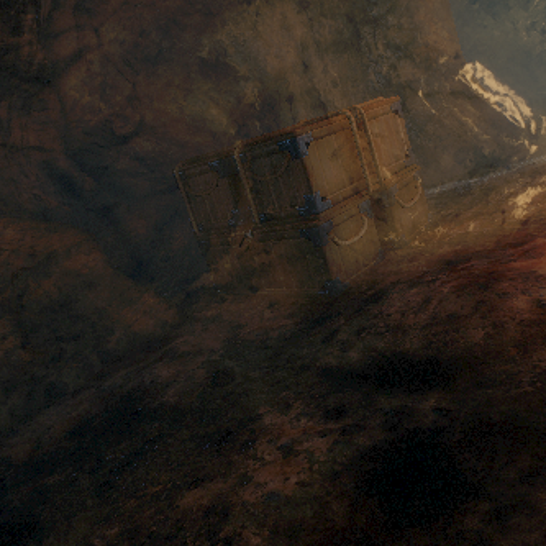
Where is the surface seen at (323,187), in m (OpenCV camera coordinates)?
(0.52, -0.88, 5.35)

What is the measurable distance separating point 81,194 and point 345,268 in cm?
460

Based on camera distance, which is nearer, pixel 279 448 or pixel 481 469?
pixel 481 469

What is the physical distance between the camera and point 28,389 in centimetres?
488

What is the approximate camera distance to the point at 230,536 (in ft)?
8.01

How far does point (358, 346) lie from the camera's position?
4.05 m

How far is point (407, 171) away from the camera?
6.39 m

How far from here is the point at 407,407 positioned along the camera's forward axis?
316cm

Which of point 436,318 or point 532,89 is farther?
point 532,89

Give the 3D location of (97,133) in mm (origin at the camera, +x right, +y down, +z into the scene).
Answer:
(-2750, -2188, 8129)

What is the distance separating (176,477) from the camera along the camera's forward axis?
10.3 ft

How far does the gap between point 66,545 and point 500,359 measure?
2789 millimetres

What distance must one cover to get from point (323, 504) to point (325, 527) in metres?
0.12

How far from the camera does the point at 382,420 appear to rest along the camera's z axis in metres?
3.06

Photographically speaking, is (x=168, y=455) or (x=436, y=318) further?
(x=436, y=318)

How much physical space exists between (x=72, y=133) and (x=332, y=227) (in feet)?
15.8

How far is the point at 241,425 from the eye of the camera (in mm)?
3541

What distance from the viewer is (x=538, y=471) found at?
2344 millimetres

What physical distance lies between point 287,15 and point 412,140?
10.5 feet

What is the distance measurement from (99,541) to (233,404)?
1384 mm

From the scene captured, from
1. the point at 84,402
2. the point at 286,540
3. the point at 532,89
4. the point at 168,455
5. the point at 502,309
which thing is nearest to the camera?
the point at 286,540

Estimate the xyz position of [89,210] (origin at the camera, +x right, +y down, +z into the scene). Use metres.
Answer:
(-2.81, -0.96, 7.97)

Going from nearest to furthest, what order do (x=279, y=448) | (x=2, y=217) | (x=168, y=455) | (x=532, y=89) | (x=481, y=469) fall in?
(x=481, y=469) → (x=279, y=448) → (x=168, y=455) → (x=2, y=217) → (x=532, y=89)
